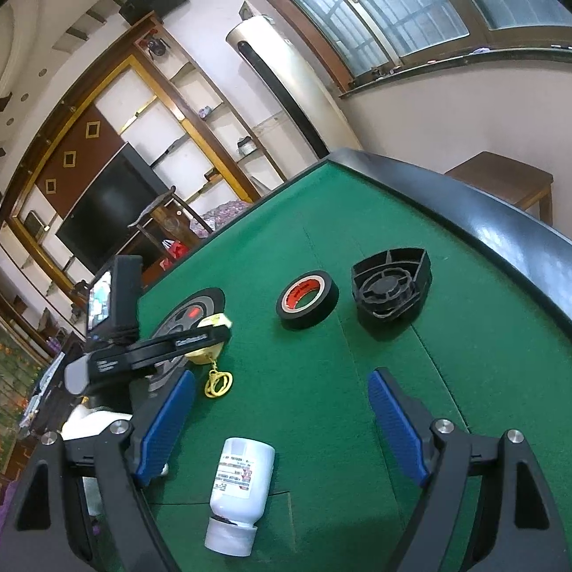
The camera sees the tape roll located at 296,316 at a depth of 0.236 metres.
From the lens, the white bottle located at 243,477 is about 0.132 metres away.
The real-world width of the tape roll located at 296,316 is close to 0.058 metres.
